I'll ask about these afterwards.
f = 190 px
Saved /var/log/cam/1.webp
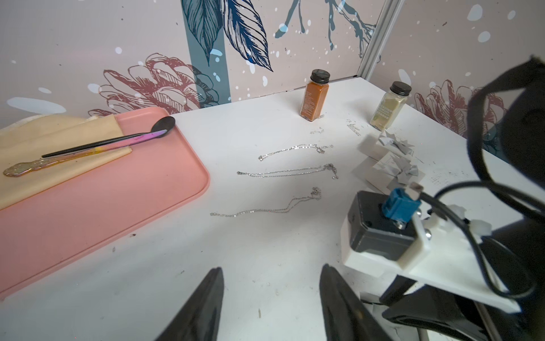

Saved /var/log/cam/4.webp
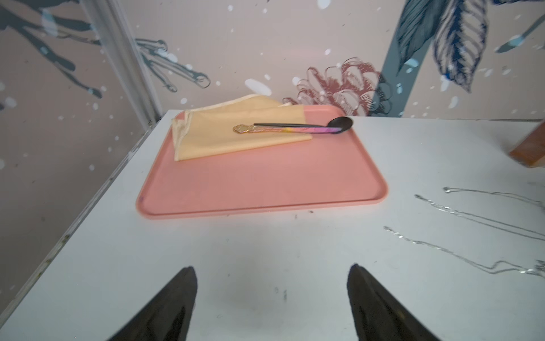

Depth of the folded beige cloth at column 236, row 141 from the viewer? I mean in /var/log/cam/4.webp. I'd estimate 14.6 in.
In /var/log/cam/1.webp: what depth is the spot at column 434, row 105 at Looks like 24.6 in.
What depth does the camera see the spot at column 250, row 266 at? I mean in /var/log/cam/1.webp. It's roughly 9.9 in from the lens.
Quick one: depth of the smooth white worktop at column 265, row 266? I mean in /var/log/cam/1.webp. Somewhere near 10.0 in.
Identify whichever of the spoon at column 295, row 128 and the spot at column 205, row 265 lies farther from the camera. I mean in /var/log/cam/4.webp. My answer is the spoon at column 295, row 128.
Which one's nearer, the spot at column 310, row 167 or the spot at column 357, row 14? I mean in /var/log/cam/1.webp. The spot at column 310, row 167 is nearer the lens.
